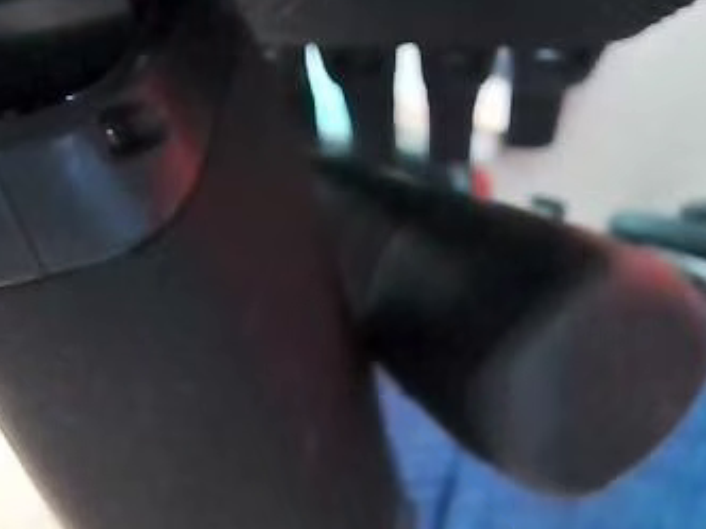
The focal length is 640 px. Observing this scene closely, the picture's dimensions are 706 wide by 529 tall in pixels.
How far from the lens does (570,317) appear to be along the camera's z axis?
0.081 m

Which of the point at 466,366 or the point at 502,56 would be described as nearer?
the point at 466,366

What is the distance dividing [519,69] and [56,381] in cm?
11.7

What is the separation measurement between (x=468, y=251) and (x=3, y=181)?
0.204 feet

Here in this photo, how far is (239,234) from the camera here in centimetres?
6.3

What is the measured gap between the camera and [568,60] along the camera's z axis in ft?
0.434

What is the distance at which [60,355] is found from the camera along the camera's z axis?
6.2 cm

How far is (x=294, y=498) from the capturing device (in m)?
0.074

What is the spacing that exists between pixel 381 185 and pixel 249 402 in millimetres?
67

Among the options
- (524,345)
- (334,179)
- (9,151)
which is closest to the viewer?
(9,151)

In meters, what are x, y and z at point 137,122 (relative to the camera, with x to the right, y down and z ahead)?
(-0.018, -0.012, 0.053)

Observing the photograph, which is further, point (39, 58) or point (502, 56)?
point (502, 56)

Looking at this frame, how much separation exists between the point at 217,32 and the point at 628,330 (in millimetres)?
64

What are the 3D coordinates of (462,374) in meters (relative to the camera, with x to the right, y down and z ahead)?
(0.014, 0.014, 0.083)

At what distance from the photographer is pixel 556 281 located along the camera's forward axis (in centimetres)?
8.3

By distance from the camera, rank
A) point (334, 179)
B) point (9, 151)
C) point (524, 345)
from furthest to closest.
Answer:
point (334, 179) → point (524, 345) → point (9, 151)

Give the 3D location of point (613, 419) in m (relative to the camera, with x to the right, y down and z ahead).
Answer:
(0.036, 0.021, 0.089)

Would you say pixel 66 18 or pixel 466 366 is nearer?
pixel 66 18

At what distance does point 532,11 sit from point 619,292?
0.124 feet

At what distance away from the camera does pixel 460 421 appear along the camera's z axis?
85 millimetres

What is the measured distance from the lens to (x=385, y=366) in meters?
0.099

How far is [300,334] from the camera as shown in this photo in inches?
2.79
